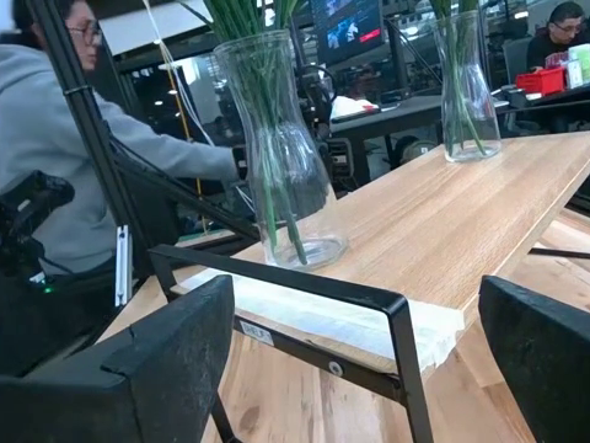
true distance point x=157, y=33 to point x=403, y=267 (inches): 180.3
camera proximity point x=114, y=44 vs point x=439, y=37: point x=439, y=37
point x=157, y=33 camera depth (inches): 162.5
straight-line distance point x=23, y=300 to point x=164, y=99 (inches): 155.3
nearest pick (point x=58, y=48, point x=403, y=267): point x=403, y=267
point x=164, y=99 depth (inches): 173.6
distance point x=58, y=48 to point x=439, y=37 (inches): 25.1
